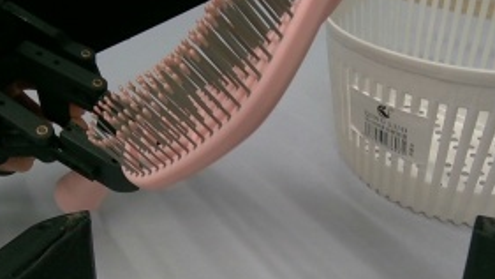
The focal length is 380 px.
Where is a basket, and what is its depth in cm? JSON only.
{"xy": [476, 133], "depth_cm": 17.8}
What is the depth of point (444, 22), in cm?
24.8
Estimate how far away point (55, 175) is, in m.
0.339
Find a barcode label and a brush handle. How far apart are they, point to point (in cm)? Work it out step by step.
Barcode label: at (393, 129), depth ≈ 19.4 cm
Brush handle: at (80, 191), depth ≈ 24.0 cm
Offset across the image ≈ 18.1 cm
Depth offset = 24.0 − 19.4 = 4.6 cm
Total distance = √(offset across the image² + depth offset²) = √(18.1² + 4.6²) = 18.7 cm
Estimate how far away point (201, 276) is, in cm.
23.4
